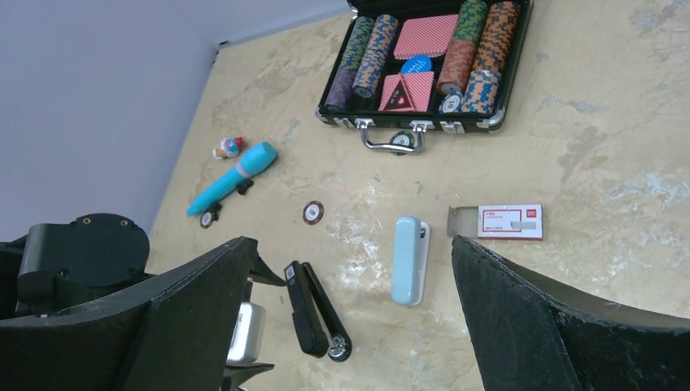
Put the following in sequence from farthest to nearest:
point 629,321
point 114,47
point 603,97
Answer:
point 114,47
point 603,97
point 629,321

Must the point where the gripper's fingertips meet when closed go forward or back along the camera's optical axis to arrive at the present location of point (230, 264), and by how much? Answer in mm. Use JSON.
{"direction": "back", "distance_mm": 23}

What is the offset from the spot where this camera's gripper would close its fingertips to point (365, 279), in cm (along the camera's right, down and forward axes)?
(2.1, 8.3, 33.8)

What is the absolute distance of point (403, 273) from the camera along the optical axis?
1.367 feet

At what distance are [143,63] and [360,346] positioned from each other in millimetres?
807

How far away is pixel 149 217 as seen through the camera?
0.854 m

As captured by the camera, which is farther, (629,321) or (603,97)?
(603,97)

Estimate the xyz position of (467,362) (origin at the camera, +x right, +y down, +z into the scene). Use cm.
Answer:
(12.8, 17.9, 38.9)

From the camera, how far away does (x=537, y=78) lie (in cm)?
45.5

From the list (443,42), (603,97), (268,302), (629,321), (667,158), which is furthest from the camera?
(268,302)

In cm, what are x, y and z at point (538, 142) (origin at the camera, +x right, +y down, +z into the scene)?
(22.7, -7.0, 42.7)

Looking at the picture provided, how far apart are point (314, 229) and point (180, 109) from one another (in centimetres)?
58.7

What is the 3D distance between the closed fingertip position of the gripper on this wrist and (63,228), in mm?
208

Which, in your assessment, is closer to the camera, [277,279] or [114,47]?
[277,279]

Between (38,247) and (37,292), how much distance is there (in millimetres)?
33

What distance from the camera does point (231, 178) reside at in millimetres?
662

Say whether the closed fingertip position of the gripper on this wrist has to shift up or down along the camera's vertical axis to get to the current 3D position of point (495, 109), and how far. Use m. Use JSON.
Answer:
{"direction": "up", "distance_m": 0.138}

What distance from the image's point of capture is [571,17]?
0.458m

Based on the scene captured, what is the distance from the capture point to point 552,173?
40.7 centimetres

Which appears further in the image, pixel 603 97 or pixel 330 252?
pixel 330 252

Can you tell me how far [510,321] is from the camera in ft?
0.304

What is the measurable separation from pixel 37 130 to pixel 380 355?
2.479 ft

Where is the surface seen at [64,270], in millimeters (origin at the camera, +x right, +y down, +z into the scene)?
(-183, 44, 222)

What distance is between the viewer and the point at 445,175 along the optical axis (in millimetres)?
477

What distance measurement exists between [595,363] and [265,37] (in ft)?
2.975

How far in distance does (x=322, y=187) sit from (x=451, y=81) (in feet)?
0.827

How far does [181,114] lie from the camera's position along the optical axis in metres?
0.910
